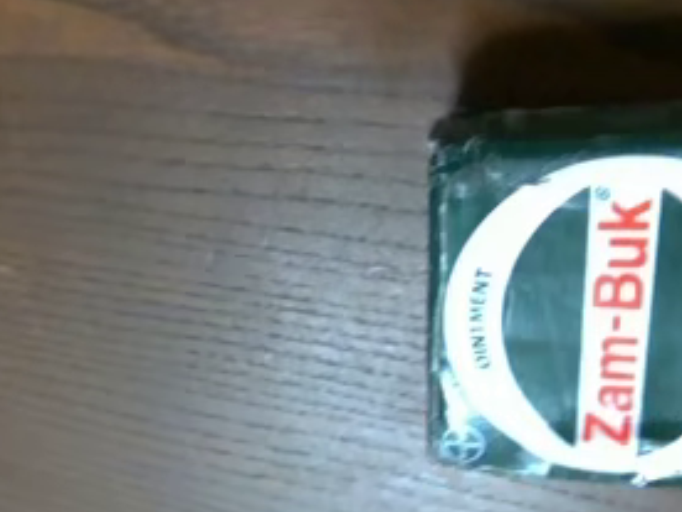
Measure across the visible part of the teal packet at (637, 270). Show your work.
Actual size ≈ 6.2 cm
Endpoints: (613, 481), (657, 107)
Size in the image = √((657 − 613)² + (481 − 107)²) = 377 px
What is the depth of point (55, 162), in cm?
18.3
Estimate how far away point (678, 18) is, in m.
0.13
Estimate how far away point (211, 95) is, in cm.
16.2
